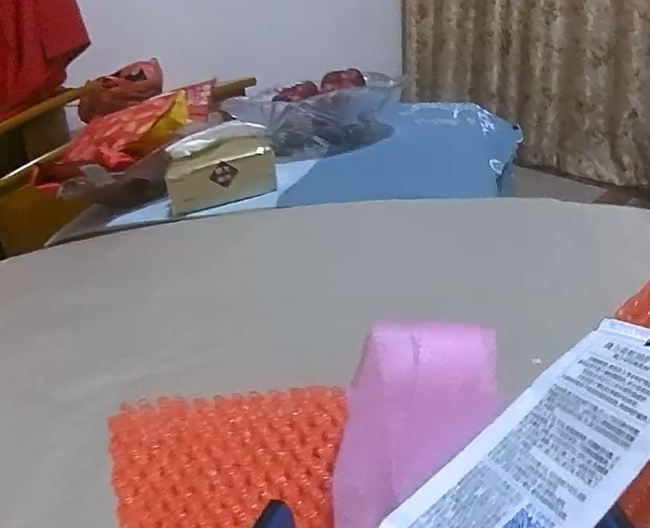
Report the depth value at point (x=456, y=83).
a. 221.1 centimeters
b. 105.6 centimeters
a. 221.1 centimeters

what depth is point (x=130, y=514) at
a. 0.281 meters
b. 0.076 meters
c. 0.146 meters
c. 0.146 meters

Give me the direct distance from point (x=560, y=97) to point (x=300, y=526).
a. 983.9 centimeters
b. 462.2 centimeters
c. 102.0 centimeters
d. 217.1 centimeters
d. 217.1 centimeters

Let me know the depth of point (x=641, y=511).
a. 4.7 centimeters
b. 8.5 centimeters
b. 8.5 centimeters

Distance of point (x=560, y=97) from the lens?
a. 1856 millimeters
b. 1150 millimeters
a. 1856 millimeters

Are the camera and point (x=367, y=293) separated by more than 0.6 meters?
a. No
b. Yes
a. No

